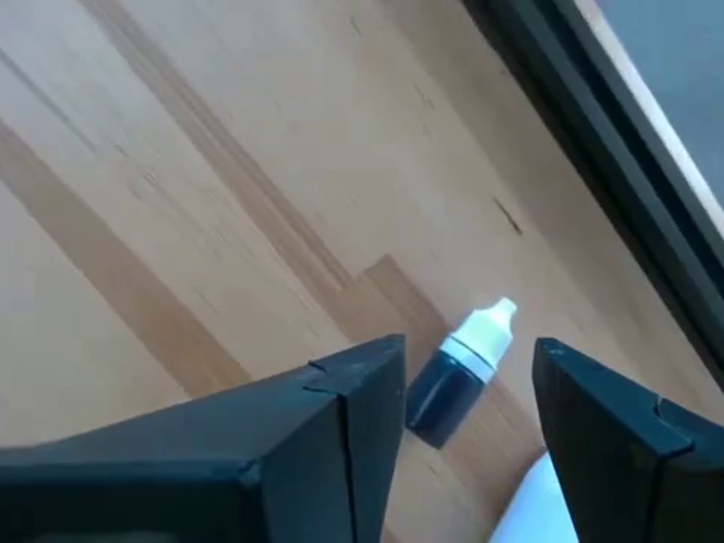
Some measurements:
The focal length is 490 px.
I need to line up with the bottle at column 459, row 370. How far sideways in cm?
0.2cm left
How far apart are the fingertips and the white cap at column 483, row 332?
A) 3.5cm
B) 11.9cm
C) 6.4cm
A
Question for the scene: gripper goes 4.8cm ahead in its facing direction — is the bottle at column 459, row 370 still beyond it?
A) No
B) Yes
A
